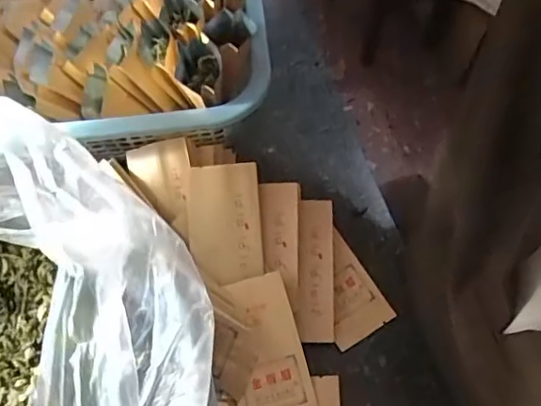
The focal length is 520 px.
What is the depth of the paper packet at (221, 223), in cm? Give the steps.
Opposite edges: (218, 164), (228, 284)
Physical size ≈ 8.6 cm
Apparent size = √((228 − 218)² + (284 − 164)²) = 120 px
Depth = focal length × physical size ÷ apparent size = 520 × 8.6 ÷ 120 = 37.3 cm
